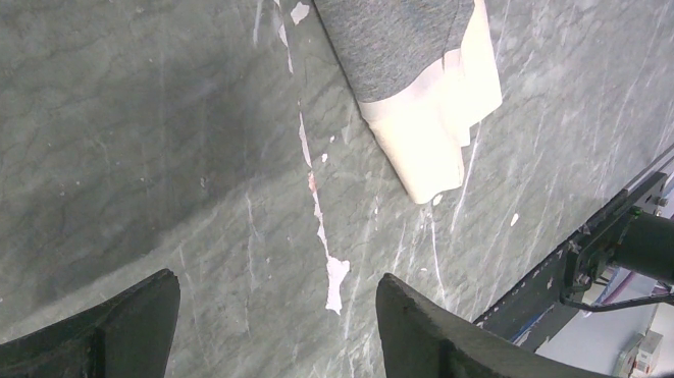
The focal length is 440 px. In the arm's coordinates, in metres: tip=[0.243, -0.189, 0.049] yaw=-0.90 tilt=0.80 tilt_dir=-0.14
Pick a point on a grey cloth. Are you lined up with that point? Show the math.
Grey cloth: pixel (395, 20)
Going straight down, the gripper lands at: (218, 240)
Error right in the image ≈ 0.074 m
Error up in the image ≈ 0.085 m
Image right, in the arm's axes = (cos(yaw), sin(yaw)) = (cos(-0.90), sin(-0.90)) = (0.622, -0.783)
Image up, in the arm's axes = (-sin(yaw), cos(yaw)) = (0.783, 0.622)
Move = error right * image right + error up * image up = 0.074 * (0.622, -0.783) + 0.085 * (0.783, 0.622) = (0.113, -0.005) m
Target = tip + move = (0.243, -0.189) + (0.113, -0.005) = (0.356, -0.194) m
Distance to move = sqrt(0.113^2 + (-0.005)^2) = 0.113 m
Lined up (within 0.02 m)? 0.113 >= 0.02, so no
